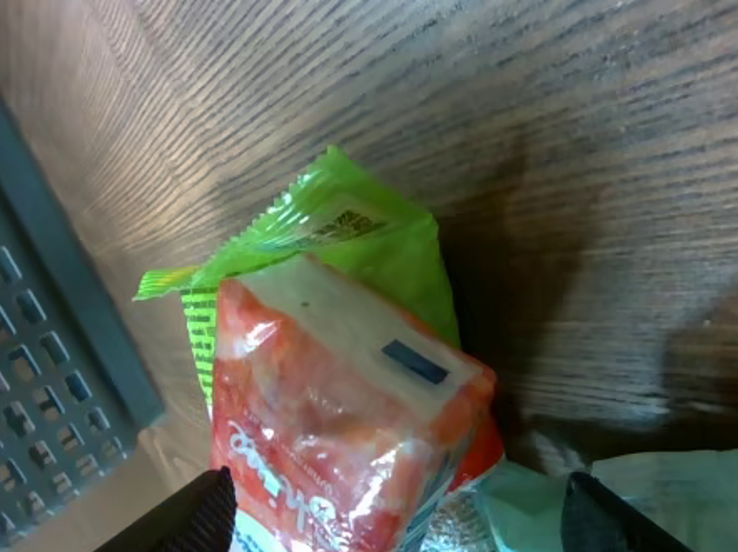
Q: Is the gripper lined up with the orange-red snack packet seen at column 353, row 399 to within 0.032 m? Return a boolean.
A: true
